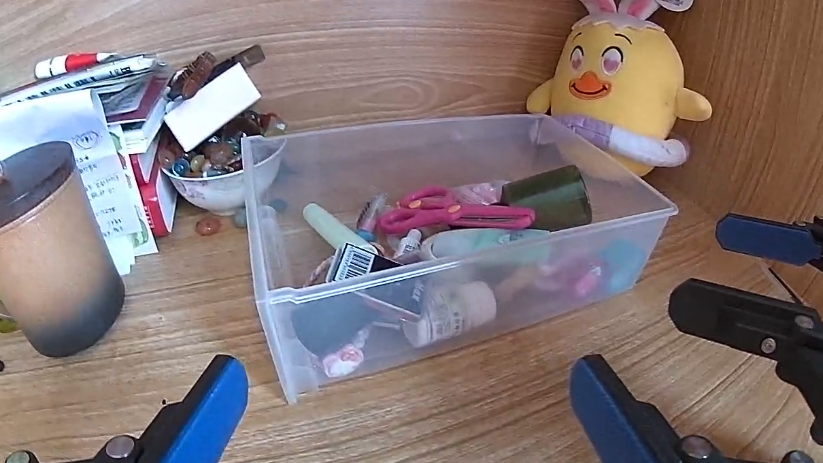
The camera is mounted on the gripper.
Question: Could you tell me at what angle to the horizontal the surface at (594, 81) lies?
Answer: around 70 deg

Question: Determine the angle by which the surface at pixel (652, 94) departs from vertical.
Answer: around 24 deg

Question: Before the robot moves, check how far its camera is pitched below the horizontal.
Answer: around 36 deg

